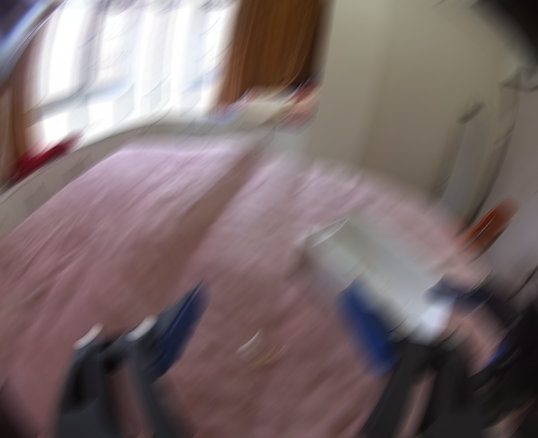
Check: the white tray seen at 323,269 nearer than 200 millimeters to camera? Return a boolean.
False
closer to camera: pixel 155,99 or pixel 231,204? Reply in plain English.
Looking at pixel 155,99 and pixel 231,204, the camera sits closer to pixel 231,204.
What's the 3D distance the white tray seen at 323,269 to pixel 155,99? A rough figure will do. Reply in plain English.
From the white tray seen at 323,269 to pixel 155,99 it is 2984 millimeters.
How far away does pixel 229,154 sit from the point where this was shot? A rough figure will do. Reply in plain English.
Pixel 229,154 is at a depth of 709 millimeters.
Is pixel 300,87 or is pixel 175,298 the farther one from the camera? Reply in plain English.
Of pixel 300,87 and pixel 175,298, the more remote from the camera is pixel 300,87.
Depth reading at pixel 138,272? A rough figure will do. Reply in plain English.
Pixel 138,272 lies at roughly 297 millimeters from the camera.
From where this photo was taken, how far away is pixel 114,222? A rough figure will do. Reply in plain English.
Pixel 114,222 has a depth from the camera of 420 millimeters.
